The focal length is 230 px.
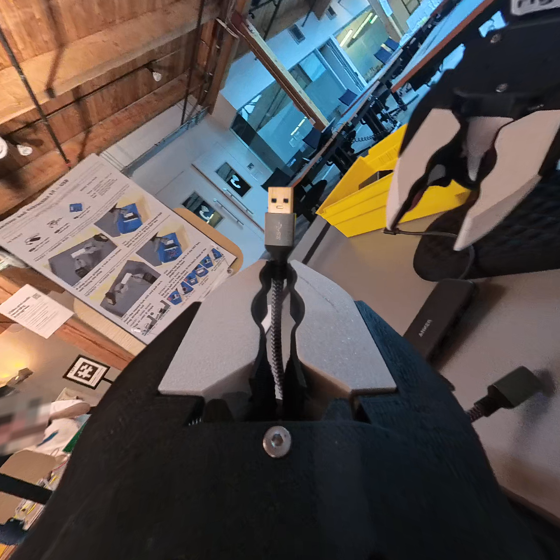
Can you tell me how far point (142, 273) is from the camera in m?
0.538

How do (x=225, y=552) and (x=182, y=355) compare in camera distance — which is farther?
(x=182, y=355)

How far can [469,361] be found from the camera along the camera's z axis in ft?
0.669

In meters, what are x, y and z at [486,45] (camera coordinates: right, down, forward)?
(0.143, -0.164, 0.164)

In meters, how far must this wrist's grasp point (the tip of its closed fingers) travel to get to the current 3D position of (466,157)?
0.192

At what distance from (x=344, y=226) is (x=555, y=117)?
40.7 cm

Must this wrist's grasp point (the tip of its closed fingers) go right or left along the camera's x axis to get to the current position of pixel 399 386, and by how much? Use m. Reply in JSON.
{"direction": "right", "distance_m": 0.033}

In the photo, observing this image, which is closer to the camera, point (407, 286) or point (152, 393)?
point (152, 393)

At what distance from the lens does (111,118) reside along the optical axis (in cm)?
378.9

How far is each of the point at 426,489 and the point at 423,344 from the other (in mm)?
218

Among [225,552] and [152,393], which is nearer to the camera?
[225,552]

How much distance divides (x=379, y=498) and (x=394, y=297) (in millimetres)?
317

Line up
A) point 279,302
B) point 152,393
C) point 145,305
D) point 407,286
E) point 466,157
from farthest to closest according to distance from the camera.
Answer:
1. point 145,305
2. point 407,286
3. point 466,157
4. point 279,302
5. point 152,393

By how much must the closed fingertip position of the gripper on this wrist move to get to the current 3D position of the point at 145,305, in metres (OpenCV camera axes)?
(-0.299, 0.066, 0.379)

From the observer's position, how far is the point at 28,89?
2084 mm

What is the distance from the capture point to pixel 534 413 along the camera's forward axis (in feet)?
0.509

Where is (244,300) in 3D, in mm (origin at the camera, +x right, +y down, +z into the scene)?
(-14, 8, 95)

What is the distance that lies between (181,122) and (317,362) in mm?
6127

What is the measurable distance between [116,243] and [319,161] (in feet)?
8.499

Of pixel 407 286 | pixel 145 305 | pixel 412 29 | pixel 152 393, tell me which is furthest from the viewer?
pixel 412 29

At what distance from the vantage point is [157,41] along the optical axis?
305.4 cm

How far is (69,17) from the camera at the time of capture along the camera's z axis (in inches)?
93.85

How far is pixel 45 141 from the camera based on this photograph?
315.8 cm

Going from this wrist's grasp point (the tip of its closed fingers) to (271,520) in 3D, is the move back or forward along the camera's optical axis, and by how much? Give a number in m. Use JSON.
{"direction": "back", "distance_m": 0.104}

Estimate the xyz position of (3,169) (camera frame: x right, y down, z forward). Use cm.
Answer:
(-347.8, -139.7, 295.7)

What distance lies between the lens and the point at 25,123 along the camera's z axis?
9.104 feet

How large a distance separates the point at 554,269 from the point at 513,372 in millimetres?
112
